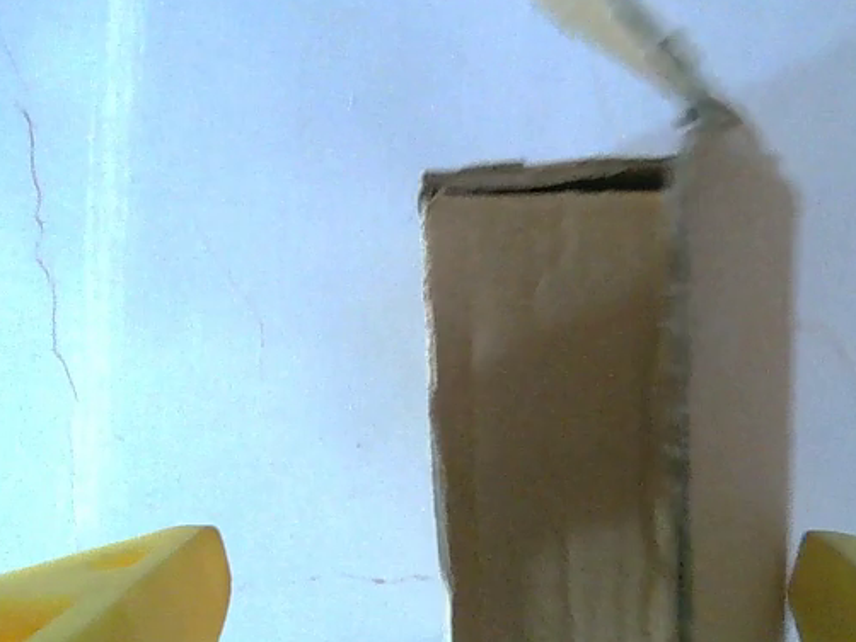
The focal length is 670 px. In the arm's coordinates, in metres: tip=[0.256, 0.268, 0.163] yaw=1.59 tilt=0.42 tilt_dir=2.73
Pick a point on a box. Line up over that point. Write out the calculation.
Box: at (575, 458)
Going straight down, the gripper lands at: (512, 561)
Gap right in the image ~ 0.008 m
Gap up in the image ~ 0.016 m
Image right, in the arm's axes = (cos(yaw), sin(yaw)) = (cos(1.59), sin(1.59)) = (-0.019, 1.000)
Image up, in the arm's axes = (-sin(yaw), cos(yaw)) = (-1.000, -0.019)
Move = gap right * image right + gap up * image up = 0.008 * (-0.019, 1.000) + 0.016 * (-1.000, -0.019) = (-0.016, 0.008) m
New position = tip + move = (0.256, 0.268) + (-0.016, 0.008) = (0.240, 0.276) m
Length of the move = sqrt((-0.016)**2 + 0.008**2) = 0.018 m
Lined up already (within 0.02 m)? 0.018 < 0.02, so yes
